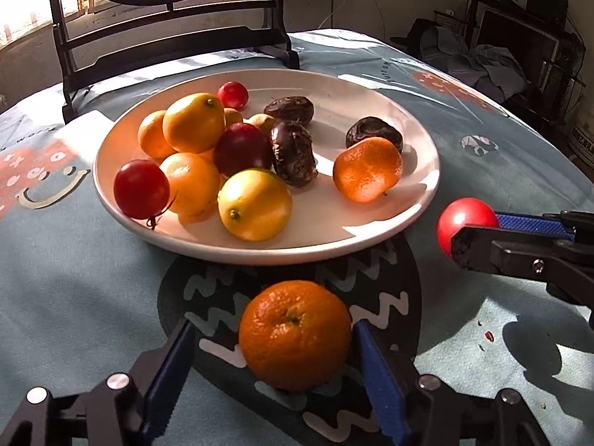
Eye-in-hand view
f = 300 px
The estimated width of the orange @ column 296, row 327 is 1.7 in.
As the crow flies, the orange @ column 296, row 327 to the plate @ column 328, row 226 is 3.3 in.
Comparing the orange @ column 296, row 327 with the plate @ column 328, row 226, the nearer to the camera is the orange.
